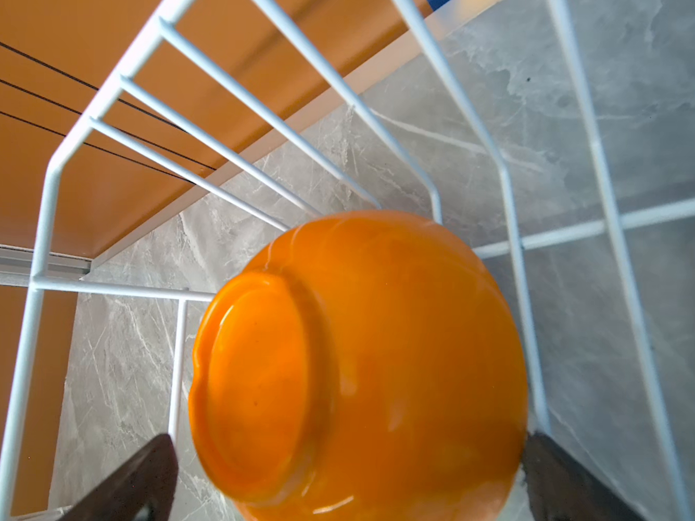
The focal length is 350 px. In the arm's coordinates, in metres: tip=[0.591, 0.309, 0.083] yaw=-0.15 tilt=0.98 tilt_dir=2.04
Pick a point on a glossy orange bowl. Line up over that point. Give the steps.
Glossy orange bowl: pixel (358, 382)
Where the gripper would land: (345, 451)
Gap right in the image: about 0.017 m
Gap up in the image: about 0.018 m
Image right, in the arm's axes = (cos(yaw), sin(yaw)) = (cos(-0.15), sin(-0.15)) = (0.989, -0.149)
Image up, in the arm's axes = (-sin(yaw), cos(yaw)) = (0.149, 0.989)
Move = gap right * image right + gap up * image up = 0.017 * (0.989, -0.149) + 0.018 * (0.149, 0.989) = (0.019, 0.015) m
Target = tip + move = (0.591, 0.309) + (0.019, 0.015) = (0.610, 0.324) m
Distance to move = sqrt(0.019^2 + 0.015^2) = 0.024 m
Lined up already (within 0.02 m)? 0.024 >= 0.02, so no
